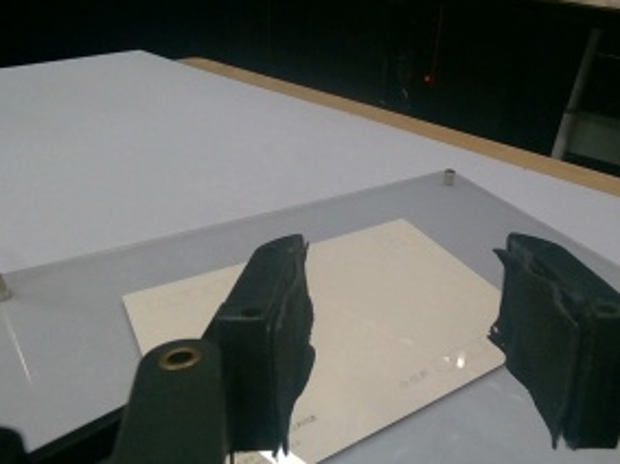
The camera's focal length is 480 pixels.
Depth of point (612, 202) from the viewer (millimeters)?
365
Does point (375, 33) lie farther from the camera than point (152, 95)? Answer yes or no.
yes
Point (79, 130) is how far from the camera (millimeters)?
456
